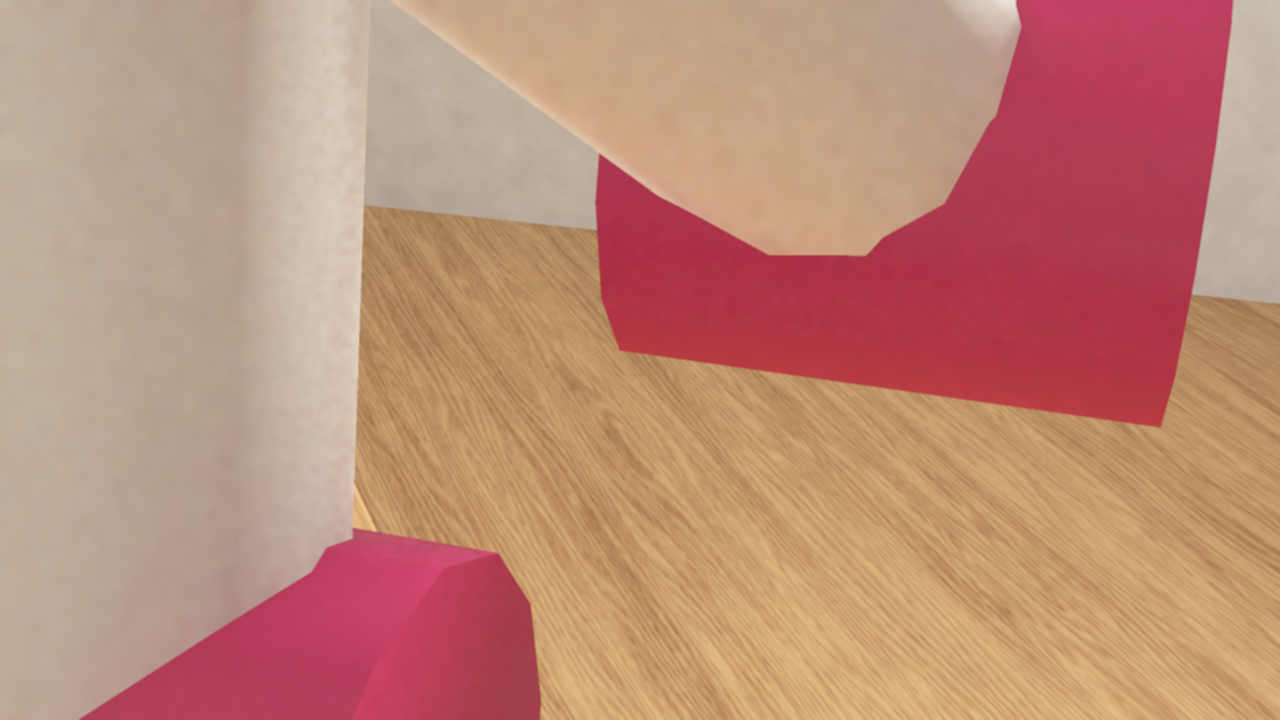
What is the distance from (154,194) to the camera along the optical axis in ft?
0.612

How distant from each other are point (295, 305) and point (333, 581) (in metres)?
0.036

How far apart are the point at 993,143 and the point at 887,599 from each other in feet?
5.043

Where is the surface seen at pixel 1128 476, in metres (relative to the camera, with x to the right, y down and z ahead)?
(0.583, 0.139, 2.052)

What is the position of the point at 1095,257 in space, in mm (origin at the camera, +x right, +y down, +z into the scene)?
(79, -18, 297)

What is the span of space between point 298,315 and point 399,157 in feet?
8.577

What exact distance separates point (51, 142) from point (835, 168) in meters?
0.143

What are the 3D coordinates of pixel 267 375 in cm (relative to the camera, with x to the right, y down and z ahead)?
(-4.4, 0.2, 20.3)

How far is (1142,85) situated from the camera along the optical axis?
0.293 metres

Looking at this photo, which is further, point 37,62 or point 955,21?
point 955,21

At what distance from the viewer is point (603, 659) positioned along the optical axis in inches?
66.29

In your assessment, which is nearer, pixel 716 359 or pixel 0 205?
pixel 0 205

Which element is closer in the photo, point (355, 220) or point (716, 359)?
point (355, 220)

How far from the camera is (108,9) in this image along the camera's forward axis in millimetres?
179

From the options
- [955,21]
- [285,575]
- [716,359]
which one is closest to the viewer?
[285,575]

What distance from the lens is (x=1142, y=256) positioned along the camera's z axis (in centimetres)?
29.5

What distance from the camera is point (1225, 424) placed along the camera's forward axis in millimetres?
2184

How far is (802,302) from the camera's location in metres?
0.320

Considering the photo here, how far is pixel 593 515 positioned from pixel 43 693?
68.68 inches

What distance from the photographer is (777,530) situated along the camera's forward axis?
1916 millimetres

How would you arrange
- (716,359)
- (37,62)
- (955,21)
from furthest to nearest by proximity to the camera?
(716,359) → (955,21) → (37,62)

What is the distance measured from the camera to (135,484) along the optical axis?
194 millimetres

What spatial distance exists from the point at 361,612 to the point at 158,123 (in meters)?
0.064
